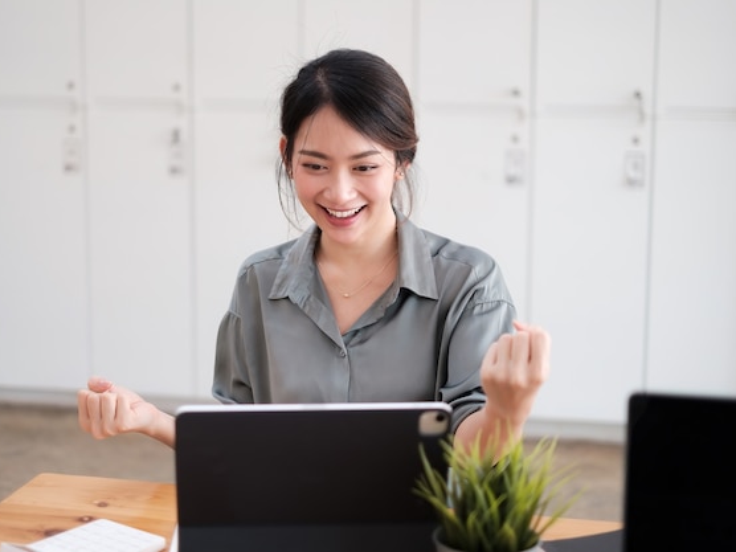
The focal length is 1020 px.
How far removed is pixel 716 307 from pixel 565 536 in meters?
2.59

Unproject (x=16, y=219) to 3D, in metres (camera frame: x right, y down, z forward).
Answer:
(-1.44, -0.23, 4.14)

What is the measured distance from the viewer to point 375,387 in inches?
63.7

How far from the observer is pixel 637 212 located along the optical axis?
12.0ft

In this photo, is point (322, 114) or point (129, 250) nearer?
point (322, 114)

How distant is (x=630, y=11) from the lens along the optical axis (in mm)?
3550

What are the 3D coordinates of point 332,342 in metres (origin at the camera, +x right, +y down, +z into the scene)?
(-0.06, 0.11, 1.64)

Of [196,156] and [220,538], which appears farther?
[196,156]

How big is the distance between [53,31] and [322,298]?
110 inches

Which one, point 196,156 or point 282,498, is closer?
point 282,498

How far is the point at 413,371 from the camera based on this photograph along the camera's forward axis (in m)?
1.63

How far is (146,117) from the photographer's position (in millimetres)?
3975

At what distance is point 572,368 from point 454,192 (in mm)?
782

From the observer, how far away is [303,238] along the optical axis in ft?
5.77

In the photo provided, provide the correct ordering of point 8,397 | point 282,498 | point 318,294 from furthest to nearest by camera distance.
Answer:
point 8,397, point 318,294, point 282,498

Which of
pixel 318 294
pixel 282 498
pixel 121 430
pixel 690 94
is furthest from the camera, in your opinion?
pixel 690 94

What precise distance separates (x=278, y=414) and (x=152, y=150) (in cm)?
313

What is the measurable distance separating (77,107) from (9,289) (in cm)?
81

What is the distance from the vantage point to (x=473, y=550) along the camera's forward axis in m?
0.97

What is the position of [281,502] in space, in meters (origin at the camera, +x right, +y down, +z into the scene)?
(-0.09, 0.23, 1.03)

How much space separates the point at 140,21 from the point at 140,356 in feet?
4.34

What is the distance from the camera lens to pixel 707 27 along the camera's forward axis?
353cm

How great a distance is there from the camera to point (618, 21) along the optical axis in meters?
3.56
